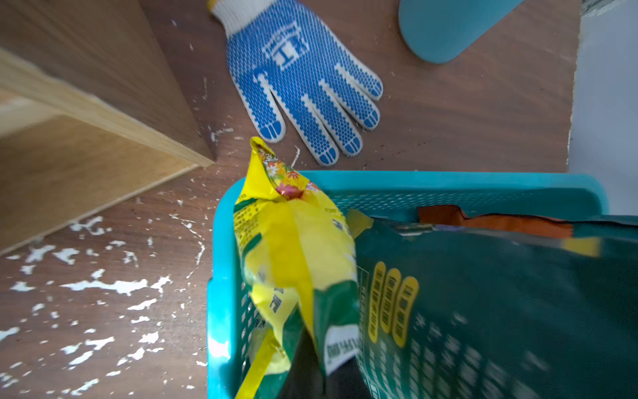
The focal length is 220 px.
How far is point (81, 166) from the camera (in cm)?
19.4
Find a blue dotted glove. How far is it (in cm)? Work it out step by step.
Pixel: (303, 79)
Edge pixels: (247, 112), (330, 29)
Size in pixels = √((330 − 247)² + (112 − 29)²) = 117 px
True size ≈ 13.1 cm
Depth = focal length × true size ÷ size in pixels = 220 × 13.1 ÷ 117 = 24.6 cm
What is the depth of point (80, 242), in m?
0.21
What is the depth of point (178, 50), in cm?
22.4
